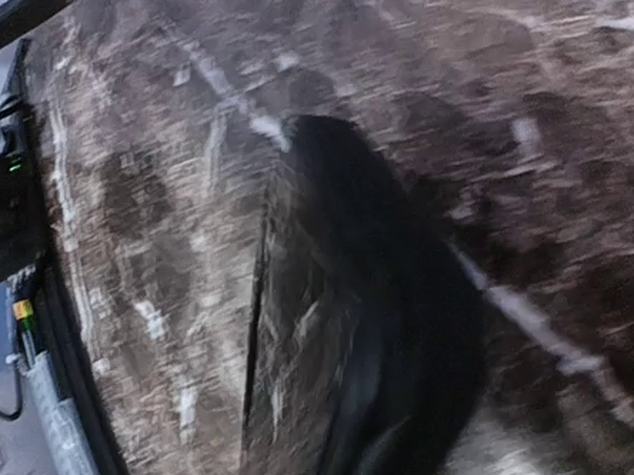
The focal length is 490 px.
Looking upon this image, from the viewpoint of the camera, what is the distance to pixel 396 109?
0.141 m

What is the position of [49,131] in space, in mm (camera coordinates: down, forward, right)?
(-88, 349, -215)

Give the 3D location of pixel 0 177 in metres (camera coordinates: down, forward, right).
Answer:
(-0.053, 0.347, -0.262)

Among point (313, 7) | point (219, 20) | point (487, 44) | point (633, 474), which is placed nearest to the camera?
point (633, 474)

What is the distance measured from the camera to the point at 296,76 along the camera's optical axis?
168 millimetres

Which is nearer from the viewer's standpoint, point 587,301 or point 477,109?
point 587,301

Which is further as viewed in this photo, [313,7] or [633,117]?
[313,7]

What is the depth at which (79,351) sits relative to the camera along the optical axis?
28.8 cm

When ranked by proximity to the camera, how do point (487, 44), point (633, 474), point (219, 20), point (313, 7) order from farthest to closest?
point (219, 20), point (313, 7), point (487, 44), point (633, 474)

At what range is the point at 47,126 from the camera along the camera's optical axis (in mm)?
355

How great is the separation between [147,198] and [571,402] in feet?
0.667

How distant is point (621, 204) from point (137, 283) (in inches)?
8.38

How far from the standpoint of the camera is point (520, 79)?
115mm

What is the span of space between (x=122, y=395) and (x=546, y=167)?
23.8cm

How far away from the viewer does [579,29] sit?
0.343 feet

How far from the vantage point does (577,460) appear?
99mm

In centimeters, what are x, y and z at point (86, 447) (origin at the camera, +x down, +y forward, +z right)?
(13.9, 28.4, -15.6)

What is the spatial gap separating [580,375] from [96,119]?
0.960 ft

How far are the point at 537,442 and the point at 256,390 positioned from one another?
4.03 inches

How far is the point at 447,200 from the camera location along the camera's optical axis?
0.422 ft

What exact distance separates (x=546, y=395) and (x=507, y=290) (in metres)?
0.028

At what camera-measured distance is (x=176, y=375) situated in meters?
0.210

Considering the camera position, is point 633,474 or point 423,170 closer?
point 633,474
